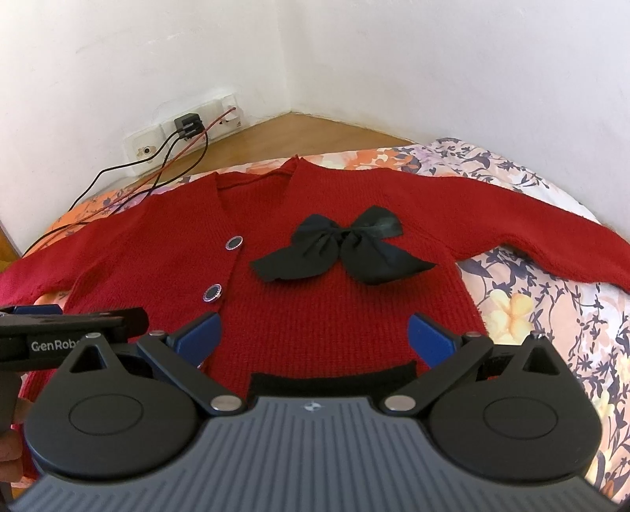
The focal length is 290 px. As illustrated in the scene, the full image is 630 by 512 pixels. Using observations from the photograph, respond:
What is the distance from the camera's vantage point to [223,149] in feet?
1.894

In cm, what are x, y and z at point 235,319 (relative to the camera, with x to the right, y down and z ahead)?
(-6.8, 6.1, 24.2)

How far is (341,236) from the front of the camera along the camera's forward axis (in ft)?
0.992

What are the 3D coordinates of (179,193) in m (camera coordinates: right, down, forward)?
(-0.206, -0.082, 0.412)

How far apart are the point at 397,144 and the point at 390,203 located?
22.9 cm

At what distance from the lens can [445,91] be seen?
15.55 inches

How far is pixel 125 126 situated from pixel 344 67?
0.465 meters

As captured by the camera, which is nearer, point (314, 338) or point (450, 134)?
point (314, 338)

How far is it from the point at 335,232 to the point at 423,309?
0.124 metres

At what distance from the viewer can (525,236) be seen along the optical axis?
239 millimetres

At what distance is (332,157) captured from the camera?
46.1cm

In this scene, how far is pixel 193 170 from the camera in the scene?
517mm

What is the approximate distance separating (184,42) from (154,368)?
25.46 inches

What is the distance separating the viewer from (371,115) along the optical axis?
54.5cm

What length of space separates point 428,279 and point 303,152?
1.197ft

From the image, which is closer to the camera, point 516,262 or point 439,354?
point 439,354

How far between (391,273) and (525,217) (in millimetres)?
196

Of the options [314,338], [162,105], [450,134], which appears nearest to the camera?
[314,338]

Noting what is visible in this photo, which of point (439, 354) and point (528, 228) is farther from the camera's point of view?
point (528, 228)

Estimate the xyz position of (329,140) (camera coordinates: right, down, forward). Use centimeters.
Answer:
(3.0, -20.9, 54.9)

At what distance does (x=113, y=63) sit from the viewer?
0.387 metres

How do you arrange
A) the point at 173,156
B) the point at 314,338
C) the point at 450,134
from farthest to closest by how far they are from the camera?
1. the point at 173,156
2. the point at 450,134
3. the point at 314,338

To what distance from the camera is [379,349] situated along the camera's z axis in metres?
0.204
